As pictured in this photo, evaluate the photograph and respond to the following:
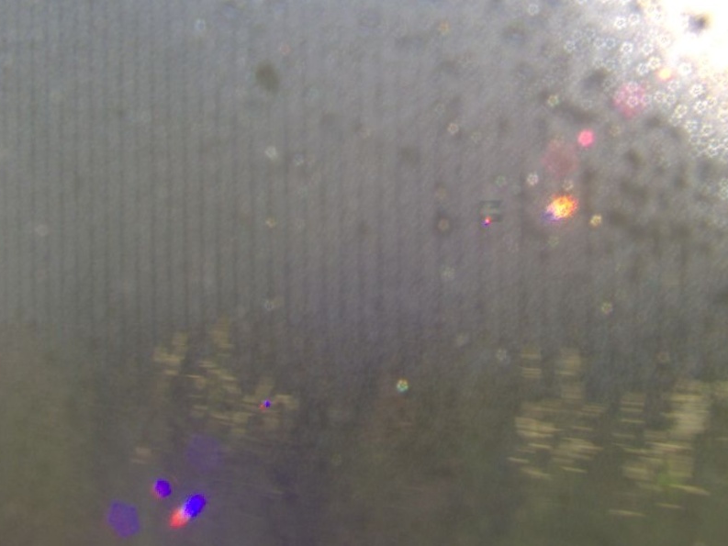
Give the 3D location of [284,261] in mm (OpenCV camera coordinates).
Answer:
(-742, -103, 8393)

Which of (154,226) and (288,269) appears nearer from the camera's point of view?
(288,269)

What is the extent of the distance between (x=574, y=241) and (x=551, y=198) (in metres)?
0.40

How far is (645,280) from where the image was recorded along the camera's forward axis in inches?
284

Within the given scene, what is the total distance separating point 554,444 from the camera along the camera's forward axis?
4780 mm

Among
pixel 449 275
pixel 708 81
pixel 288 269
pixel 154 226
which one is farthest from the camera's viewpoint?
pixel 154 226

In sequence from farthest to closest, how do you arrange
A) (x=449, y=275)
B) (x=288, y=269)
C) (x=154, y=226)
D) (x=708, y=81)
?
(x=154, y=226) → (x=288, y=269) → (x=449, y=275) → (x=708, y=81)

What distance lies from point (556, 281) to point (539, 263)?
0.20m

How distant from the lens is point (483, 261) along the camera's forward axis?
771 centimetres

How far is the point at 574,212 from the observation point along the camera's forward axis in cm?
742

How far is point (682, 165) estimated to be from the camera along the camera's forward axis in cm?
711

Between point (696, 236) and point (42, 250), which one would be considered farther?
point (42, 250)

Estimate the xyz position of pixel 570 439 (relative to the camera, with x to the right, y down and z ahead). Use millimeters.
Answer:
(1103, 853, 4764)

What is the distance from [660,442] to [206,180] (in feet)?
18.0

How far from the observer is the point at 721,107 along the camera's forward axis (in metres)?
7.00

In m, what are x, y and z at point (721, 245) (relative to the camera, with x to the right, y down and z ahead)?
(2.77, -0.20, 6.99)

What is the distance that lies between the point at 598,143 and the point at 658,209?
0.71 meters

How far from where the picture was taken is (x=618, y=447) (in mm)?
4612

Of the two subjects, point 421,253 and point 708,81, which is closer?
point 708,81

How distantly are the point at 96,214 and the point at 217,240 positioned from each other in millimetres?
1462

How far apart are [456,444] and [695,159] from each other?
3503mm

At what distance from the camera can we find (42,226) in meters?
9.42

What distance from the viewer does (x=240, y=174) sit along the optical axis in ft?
28.2
